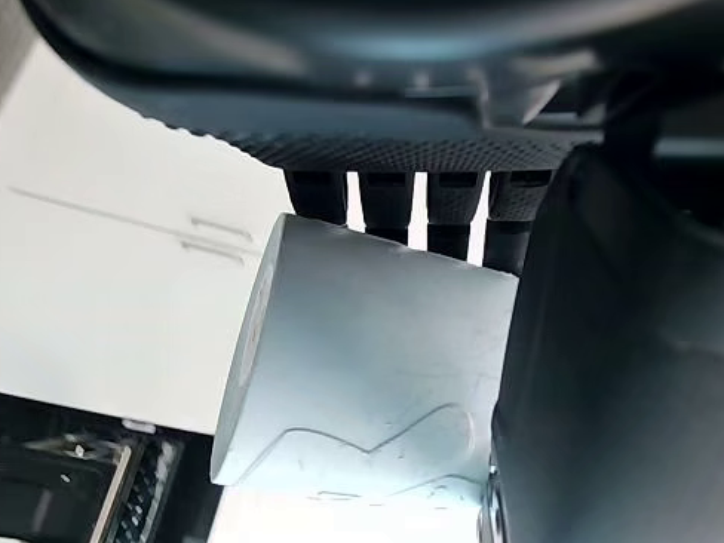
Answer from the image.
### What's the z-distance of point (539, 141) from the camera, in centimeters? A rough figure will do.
6 cm

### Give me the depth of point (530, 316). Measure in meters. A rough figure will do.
0.06 m

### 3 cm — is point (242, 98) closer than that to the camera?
no

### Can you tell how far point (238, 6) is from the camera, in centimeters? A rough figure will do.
5 cm

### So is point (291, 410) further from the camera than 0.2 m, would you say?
no

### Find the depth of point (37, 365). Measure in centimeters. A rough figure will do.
94 cm

